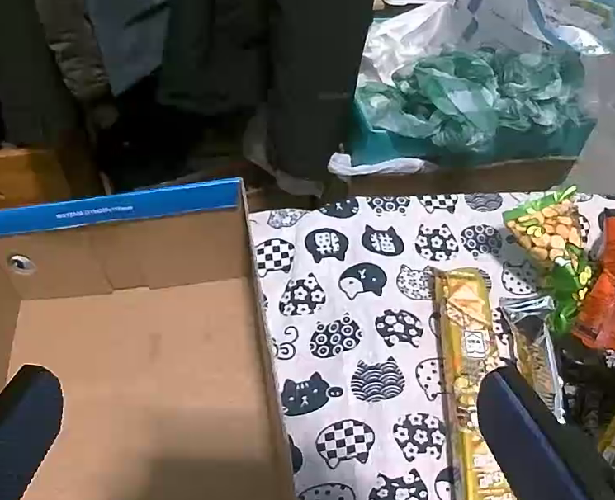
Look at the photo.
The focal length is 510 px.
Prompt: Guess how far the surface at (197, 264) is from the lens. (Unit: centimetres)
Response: 40.7

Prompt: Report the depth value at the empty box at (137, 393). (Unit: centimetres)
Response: 36.0

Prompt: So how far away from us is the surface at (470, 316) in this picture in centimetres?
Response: 37.5

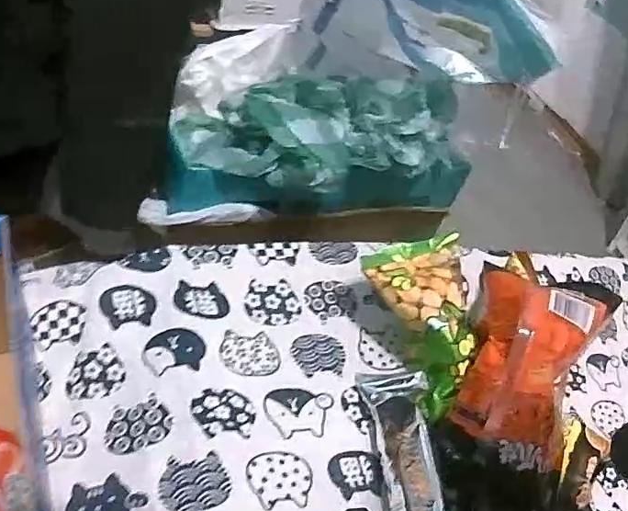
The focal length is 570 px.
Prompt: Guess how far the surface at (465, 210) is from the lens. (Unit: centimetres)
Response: 126.6

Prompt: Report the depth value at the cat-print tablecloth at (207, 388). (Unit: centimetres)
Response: 32.2

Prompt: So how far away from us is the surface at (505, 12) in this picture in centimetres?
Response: 46.8

